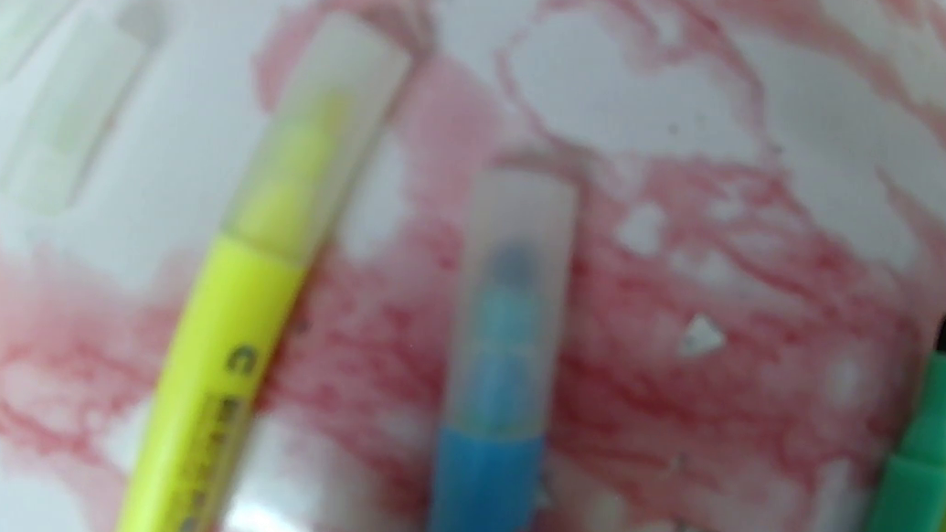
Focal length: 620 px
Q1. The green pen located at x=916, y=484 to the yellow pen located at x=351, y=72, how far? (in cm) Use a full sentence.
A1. Between the green pen located at x=916, y=484 and the yellow pen located at x=351, y=72, the distance is 11.6cm.

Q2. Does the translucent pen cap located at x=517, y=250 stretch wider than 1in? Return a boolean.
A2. false

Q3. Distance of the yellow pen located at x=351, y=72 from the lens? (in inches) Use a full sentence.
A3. In camera coordinates, the yellow pen located at x=351, y=72 has a depth of 3.4in.

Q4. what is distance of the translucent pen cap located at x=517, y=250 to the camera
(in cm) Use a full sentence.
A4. The camera is separated from the translucent pen cap located at x=517, y=250 by 8.6cm.

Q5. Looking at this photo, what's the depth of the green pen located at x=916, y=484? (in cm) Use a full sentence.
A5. Relative to the camera, the green pen located at x=916, y=484 sits at a depth of 8.0cm.

